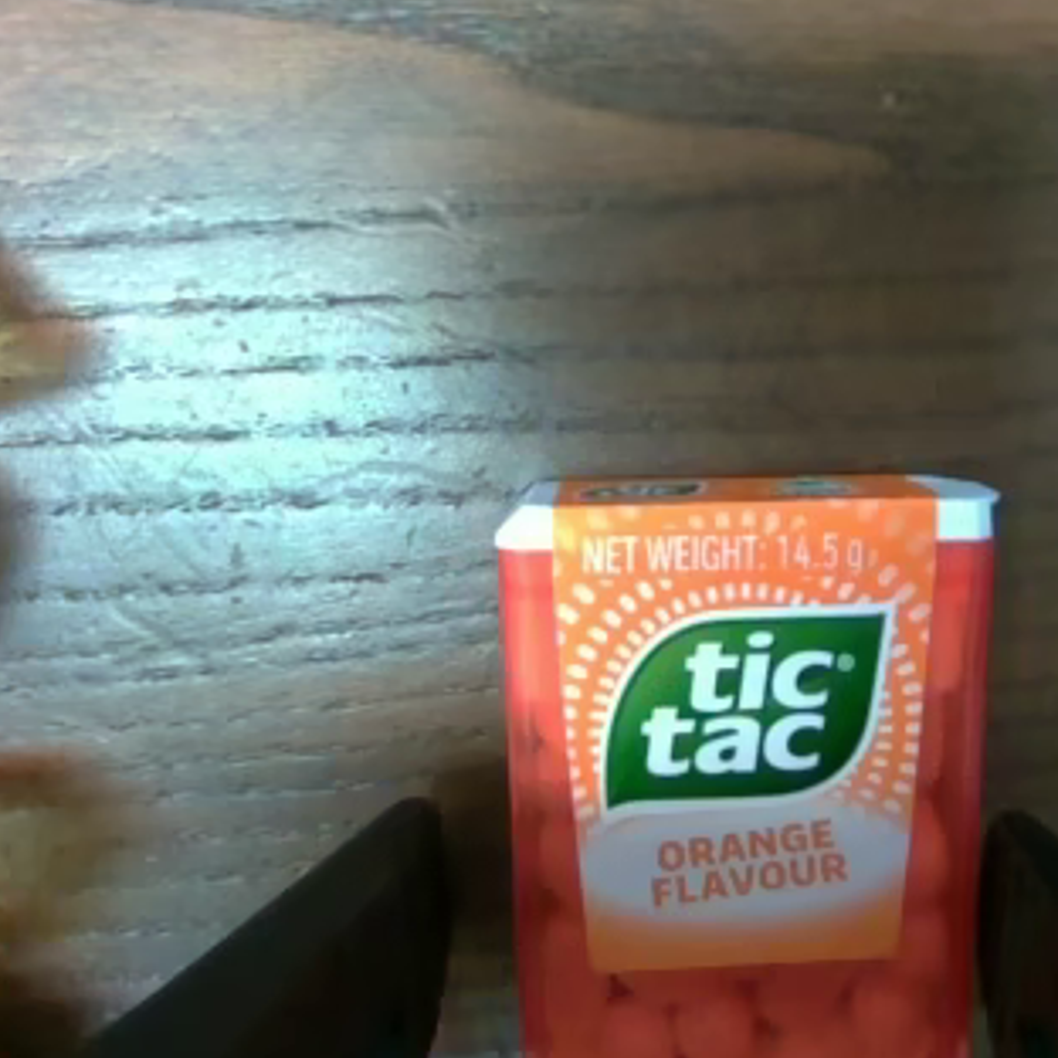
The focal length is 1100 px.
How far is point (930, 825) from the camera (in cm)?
8.0
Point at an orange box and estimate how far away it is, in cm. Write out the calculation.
Pixel: (740, 615)
Endpoints: (513, 776), (978, 776)
Size in the image = 978 − 513 = 465 px
Physical size ≈ 3.4 cm
Depth = focal length × physical size ÷ size in the image = 1100 × 3.4 ÷ 465 = 8.0 cm
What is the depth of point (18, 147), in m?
0.089
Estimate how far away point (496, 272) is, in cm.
9.4
